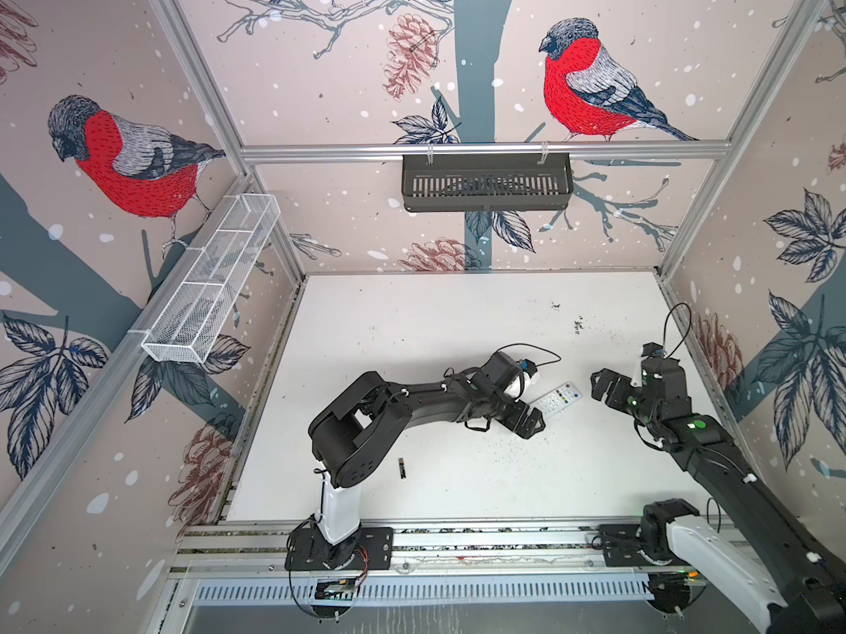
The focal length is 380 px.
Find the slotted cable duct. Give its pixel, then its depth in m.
(259, 590), 0.713 m
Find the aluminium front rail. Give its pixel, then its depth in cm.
(202, 549), 76.8 cm
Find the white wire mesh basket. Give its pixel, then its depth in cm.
(185, 327), 72.2 cm
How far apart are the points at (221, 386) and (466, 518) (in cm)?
64.2
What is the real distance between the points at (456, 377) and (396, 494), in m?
0.322
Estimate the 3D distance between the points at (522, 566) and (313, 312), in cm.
86.9
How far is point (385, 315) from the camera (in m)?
1.148
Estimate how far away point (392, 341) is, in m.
1.088
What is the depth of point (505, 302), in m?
1.179
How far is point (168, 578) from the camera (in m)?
0.735
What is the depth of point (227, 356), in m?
0.941
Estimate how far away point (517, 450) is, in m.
0.874
